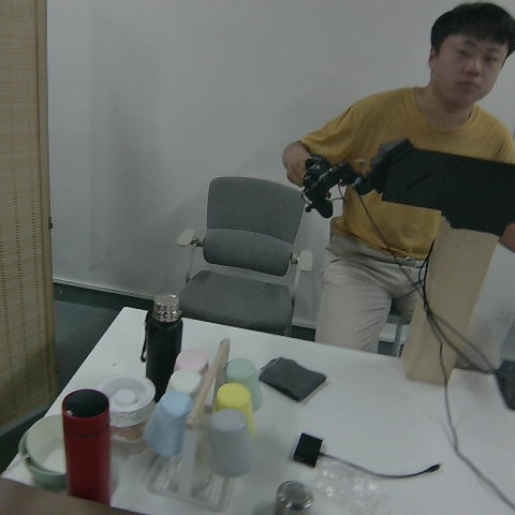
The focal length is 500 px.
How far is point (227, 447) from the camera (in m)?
0.743
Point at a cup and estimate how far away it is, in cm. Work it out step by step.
Location: (240, 370)
Edges: (229, 361), (261, 395)
Size in the image = √((261 − 229)² + (395 − 361)²) = 47 px
True size ≈ 8.7 cm
Distance from the camera = focal length × true size ÷ size in the image = 500 × 8.7 ÷ 47 = 92.6 cm
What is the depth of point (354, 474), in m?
0.890
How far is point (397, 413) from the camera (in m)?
1.068
